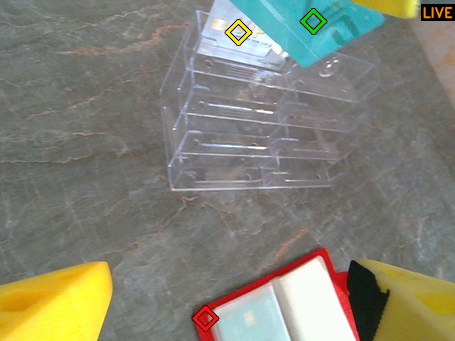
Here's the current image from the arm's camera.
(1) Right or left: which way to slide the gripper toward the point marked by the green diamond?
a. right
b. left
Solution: a.
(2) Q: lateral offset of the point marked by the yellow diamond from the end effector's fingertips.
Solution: right by 0.007 m
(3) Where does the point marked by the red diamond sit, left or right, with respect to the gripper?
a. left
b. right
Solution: a.
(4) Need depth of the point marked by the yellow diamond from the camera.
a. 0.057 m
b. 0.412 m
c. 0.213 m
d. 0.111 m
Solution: c.
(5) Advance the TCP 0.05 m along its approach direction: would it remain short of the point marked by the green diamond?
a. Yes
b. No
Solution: a.
